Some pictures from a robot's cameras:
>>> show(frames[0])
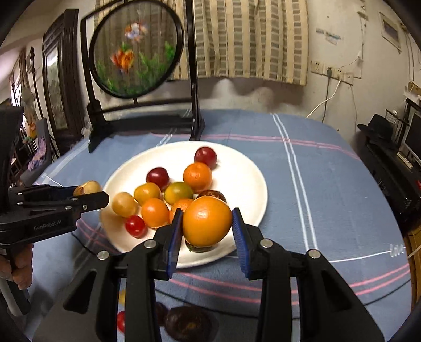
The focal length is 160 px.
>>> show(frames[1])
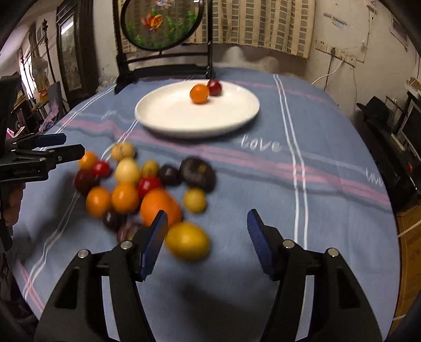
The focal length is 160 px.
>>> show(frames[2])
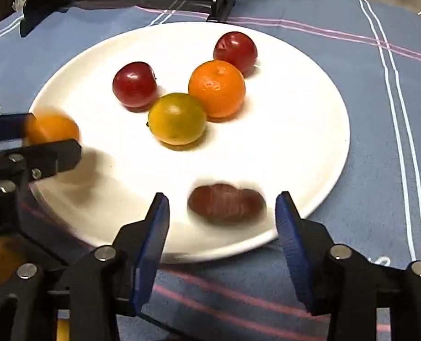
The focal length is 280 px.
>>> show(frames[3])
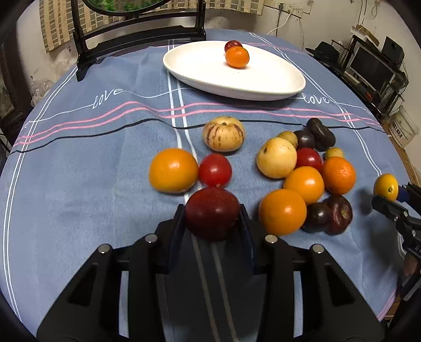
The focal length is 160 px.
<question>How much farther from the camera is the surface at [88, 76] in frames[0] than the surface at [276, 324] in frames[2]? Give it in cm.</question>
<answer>19.7 cm</answer>
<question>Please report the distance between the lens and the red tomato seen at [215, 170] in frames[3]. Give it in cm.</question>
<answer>12.7 cm</answer>
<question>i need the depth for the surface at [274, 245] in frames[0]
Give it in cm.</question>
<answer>7.5 cm</answer>
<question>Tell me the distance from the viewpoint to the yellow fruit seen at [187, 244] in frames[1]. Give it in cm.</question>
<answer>12.5 cm</answer>
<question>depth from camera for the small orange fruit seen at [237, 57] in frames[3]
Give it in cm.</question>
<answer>24.2 cm</answer>
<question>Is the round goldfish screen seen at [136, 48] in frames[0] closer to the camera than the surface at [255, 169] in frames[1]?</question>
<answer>No</answer>
